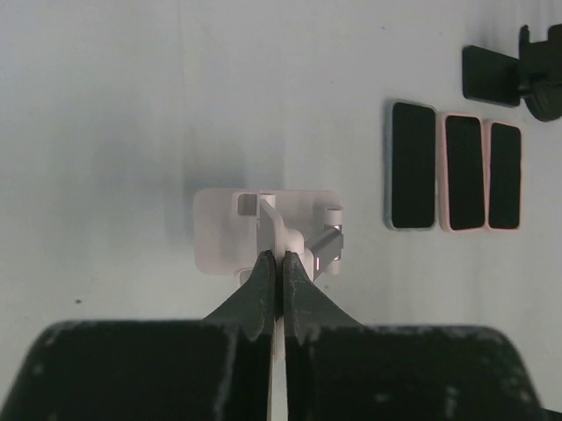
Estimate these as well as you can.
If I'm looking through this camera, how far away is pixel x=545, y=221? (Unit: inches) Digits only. 20.8
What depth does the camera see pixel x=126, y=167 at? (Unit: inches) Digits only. 11.0
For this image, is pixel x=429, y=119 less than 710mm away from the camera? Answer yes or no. yes
